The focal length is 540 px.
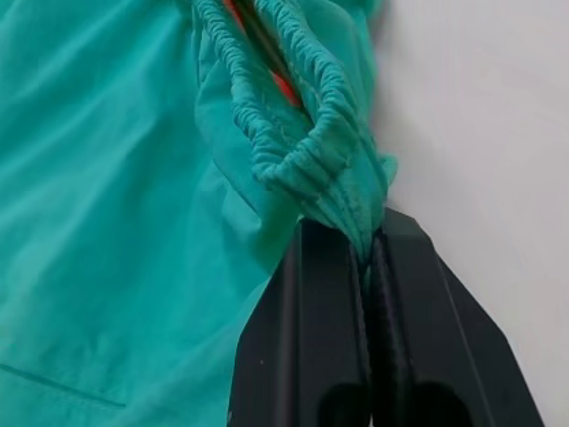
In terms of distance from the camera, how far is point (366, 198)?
0.079m

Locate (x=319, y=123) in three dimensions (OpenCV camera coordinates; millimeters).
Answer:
(5, -14, 81)

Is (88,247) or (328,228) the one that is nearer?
(328,228)

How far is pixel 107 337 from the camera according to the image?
16.5 centimetres

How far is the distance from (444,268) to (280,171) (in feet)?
0.086

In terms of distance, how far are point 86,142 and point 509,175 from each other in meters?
0.158

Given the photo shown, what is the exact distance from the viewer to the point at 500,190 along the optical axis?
198mm

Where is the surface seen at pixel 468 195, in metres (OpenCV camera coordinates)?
(0.068, -0.007, 0.197)

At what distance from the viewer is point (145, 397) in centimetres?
15.0

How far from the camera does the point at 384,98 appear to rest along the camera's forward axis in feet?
0.709

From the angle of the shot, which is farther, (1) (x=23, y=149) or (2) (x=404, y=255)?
(1) (x=23, y=149)

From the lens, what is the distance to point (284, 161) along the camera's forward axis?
3.09 inches

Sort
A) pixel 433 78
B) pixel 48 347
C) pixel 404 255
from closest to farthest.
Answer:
pixel 404 255, pixel 48 347, pixel 433 78

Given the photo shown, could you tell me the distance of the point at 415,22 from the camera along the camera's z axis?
23.6 centimetres

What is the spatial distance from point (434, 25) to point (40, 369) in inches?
7.98

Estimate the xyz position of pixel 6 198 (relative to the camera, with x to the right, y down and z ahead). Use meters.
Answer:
(-0.098, -0.005, 0.191)

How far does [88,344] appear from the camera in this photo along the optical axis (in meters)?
0.163

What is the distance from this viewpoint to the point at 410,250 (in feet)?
0.241

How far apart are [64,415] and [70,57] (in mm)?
137

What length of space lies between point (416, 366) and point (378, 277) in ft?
0.045

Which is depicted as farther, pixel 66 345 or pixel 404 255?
pixel 66 345

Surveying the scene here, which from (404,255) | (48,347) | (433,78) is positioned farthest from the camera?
(433,78)
